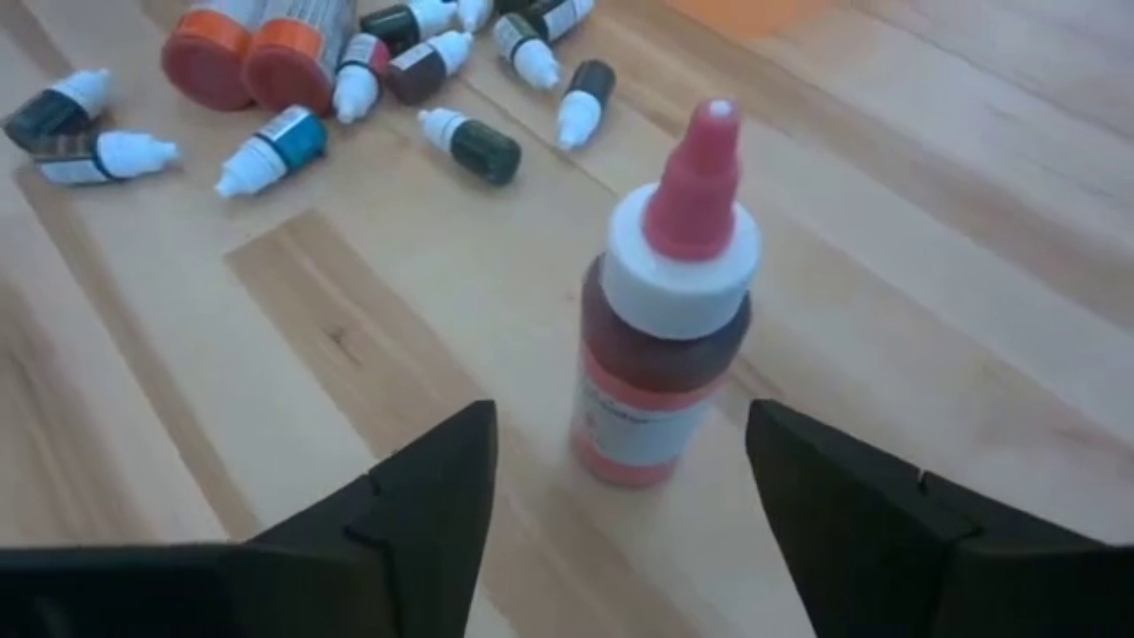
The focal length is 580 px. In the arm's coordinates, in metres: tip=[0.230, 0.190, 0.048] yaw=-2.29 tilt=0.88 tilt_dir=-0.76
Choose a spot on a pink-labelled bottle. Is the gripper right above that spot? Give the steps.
Pink-labelled bottle: pixel (667, 307)
Spot straight below the gripper: (592, 503)
Offset right in the picture ≈ 0.005 m
Offset up in the picture ≈ 0.012 m
Picture right, in the arm's axes = (cos(yaw), sin(yaw)) = (cos(-2.29), sin(-2.29)) = (-0.659, -0.752)
Picture up, in the arm's axes = (-sin(yaw), cos(yaw)) = (0.752, -0.659)
Move = offset right * picture right + offset up * picture up = 0.005 * (-0.659, -0.752) + 0.012 * (0.752, -0.659) = (0.006, -0.012) m
Goal = tip + move = (0.230, 0.190) + (0.006, -0.012) = (0.236, 0.178) m
Length of the move = sqrt(0.006^2 + (-0.012)^2) = 0.013 m
Lined up (within 0.02 m)? 0.013 < 0.02, so yes
